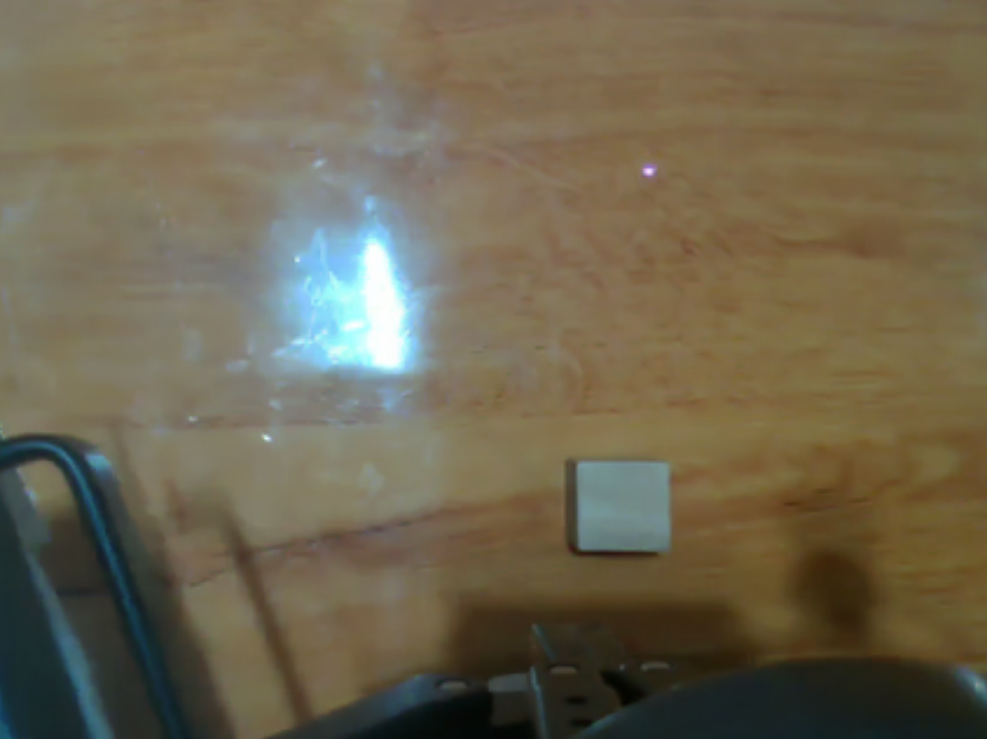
Question: Please work out how wide the tiny tan cube at <618, 487> is. (in inches) Return JSON.
Answer: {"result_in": 1.3}

